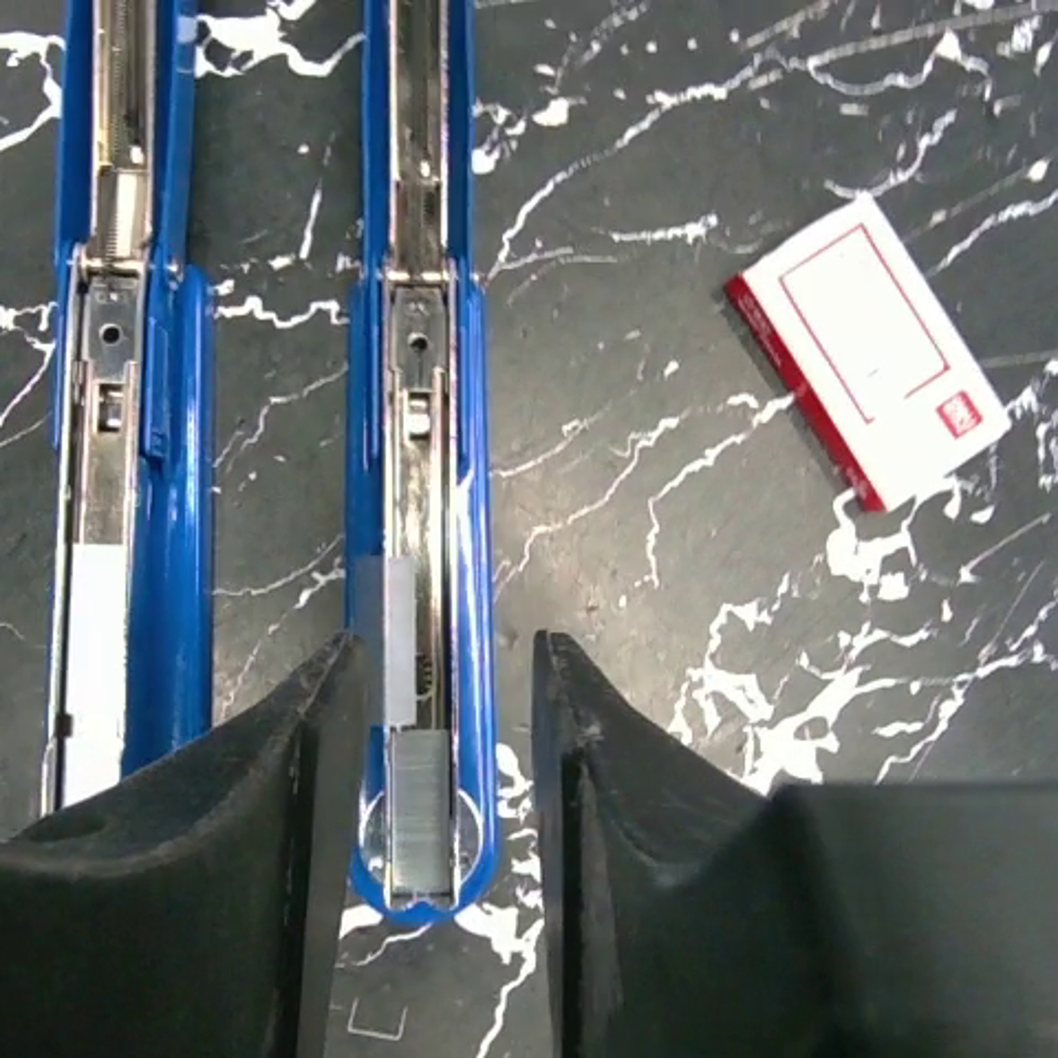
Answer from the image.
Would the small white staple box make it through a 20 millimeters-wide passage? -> no
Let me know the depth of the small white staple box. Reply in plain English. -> Seen from the camera, the small white staple box lies at a depth of 230 millimeters.
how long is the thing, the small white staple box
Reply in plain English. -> The true length of the small white staple box, not its pixel size, is 69 millimeters.
